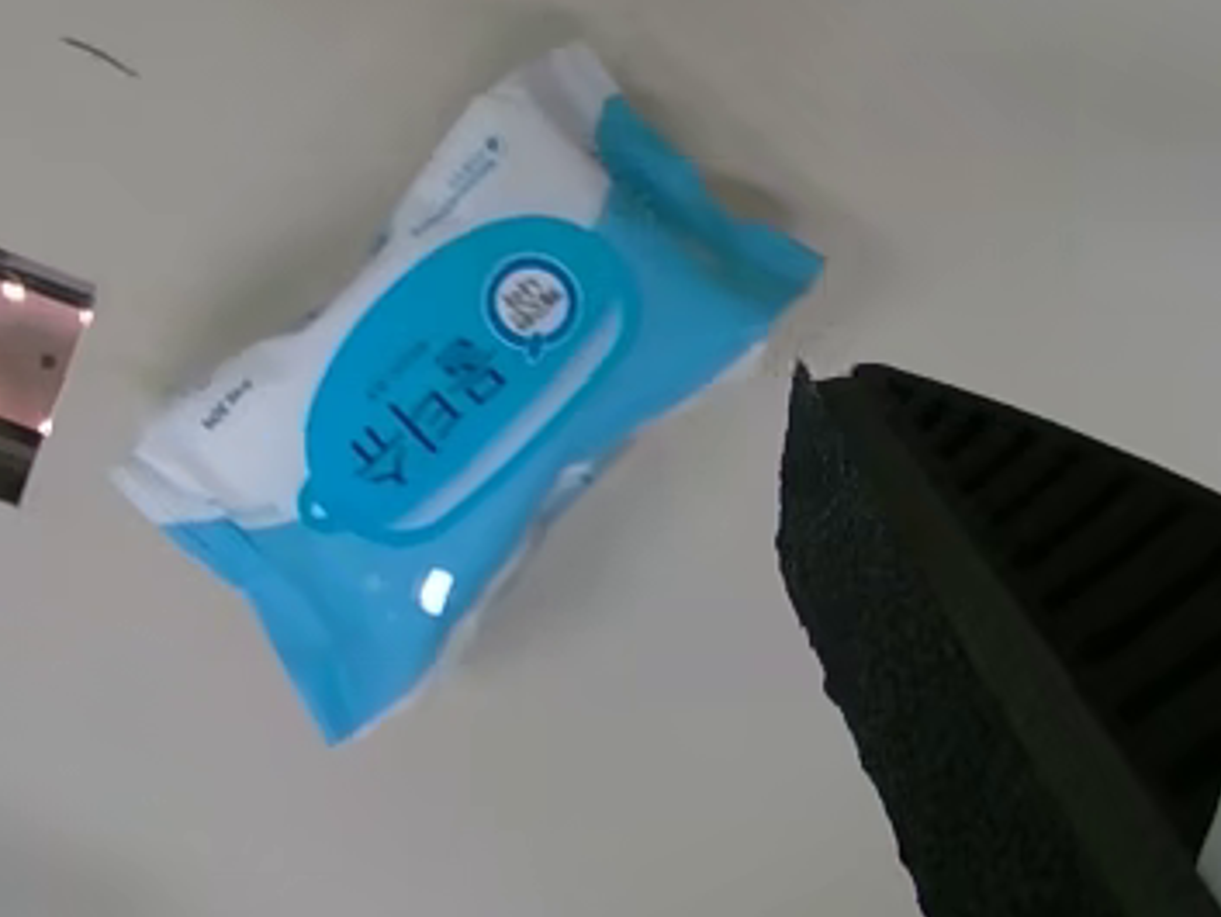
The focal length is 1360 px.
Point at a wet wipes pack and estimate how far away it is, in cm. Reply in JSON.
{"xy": [468, 375], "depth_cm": 27.8}
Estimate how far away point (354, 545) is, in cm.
27.8
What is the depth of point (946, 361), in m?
0.322
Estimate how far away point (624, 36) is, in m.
0.338
